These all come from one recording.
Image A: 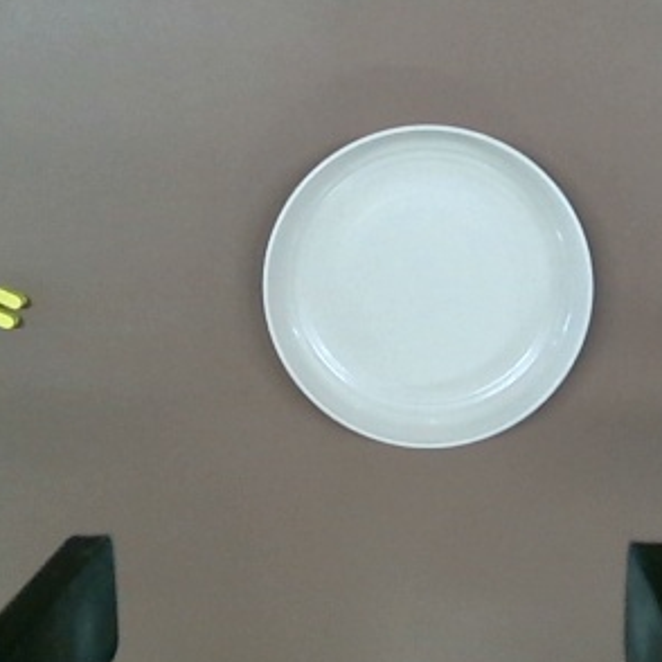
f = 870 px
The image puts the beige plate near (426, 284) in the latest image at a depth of 21in.
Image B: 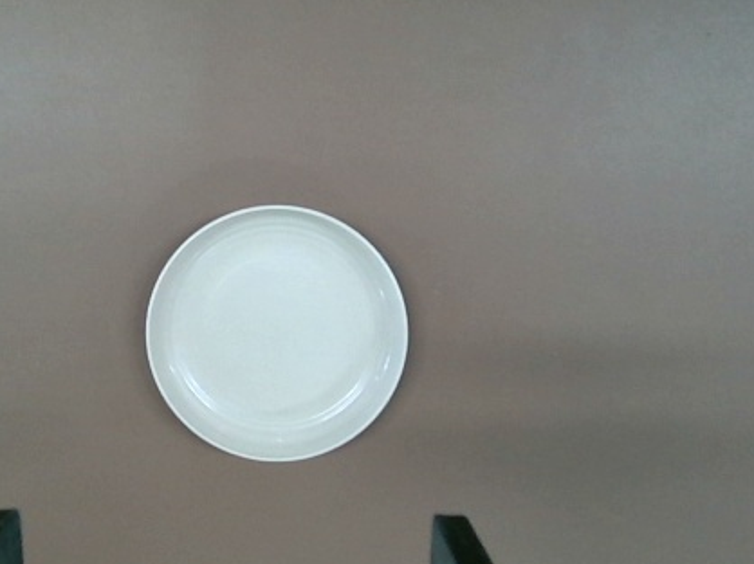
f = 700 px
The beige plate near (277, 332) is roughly 8in across.
